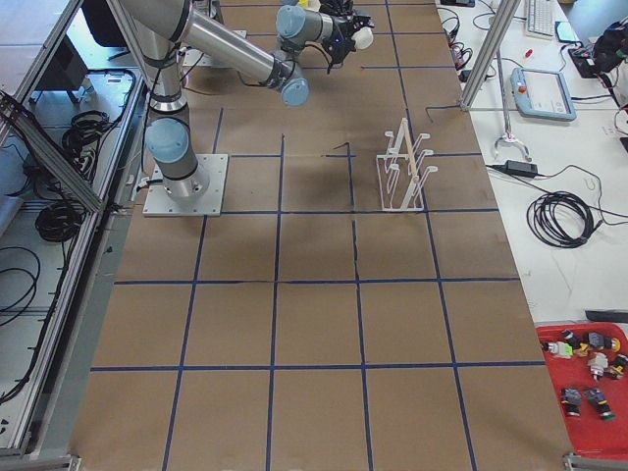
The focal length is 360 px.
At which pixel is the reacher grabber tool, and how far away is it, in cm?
(508, 138), 141.7 cm
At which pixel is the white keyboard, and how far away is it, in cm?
(540, 22), 176.5 cm
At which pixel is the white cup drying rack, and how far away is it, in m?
(402, 181), 1.236 m
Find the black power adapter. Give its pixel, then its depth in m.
(525, 169), 1.339 m
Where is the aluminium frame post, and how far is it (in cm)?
(502, 22), 110.3 cm
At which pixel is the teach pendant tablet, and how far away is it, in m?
(545, 94), 1.524 m
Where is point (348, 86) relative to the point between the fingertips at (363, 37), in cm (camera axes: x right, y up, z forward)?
-1.3, -2.1, 34.2
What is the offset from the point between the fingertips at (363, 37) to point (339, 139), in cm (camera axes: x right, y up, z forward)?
-6.4, -27.6, 19.4
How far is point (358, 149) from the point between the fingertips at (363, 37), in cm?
35.8
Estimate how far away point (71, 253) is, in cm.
185.5
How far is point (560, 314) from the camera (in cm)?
108.7
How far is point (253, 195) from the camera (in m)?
1.22
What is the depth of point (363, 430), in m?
0.87
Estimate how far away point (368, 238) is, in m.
1.13
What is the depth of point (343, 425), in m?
0.88
